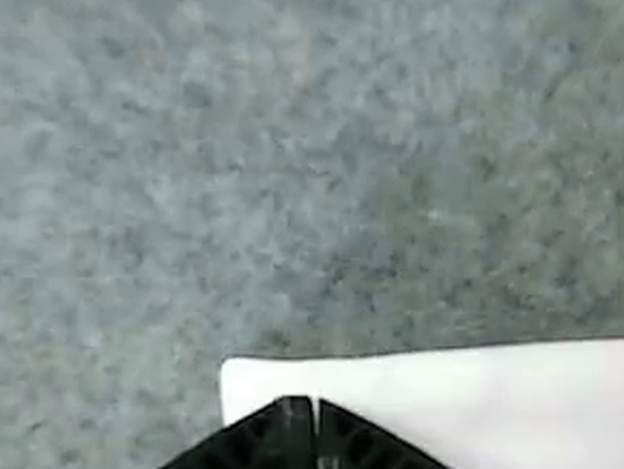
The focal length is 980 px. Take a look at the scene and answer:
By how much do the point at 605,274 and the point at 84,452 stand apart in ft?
0.252

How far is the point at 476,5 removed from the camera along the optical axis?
129 mm

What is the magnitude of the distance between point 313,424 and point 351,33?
51 mm

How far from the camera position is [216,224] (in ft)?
0.434

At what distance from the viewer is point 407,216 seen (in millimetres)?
133

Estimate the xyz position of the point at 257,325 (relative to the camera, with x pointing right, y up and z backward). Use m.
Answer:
(-0.008, -0.013, -0.135)

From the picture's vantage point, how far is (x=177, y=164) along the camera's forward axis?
131 millimetres

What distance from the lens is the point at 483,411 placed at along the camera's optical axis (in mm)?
132

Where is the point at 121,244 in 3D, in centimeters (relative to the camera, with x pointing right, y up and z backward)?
(-2.5, -0.1, -13.2)

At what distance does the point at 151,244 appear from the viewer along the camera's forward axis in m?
0.132

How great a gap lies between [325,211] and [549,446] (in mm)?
44

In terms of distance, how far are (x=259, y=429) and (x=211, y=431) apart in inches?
0.68

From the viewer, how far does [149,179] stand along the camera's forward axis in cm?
13.1

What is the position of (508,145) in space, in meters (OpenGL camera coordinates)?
(0.027, 0.012, -0.132)

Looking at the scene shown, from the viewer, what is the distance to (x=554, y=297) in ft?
0.444

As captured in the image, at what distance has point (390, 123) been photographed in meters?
0.131

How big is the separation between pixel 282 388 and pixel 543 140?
49 mm

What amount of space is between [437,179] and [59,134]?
5.0 centimetres
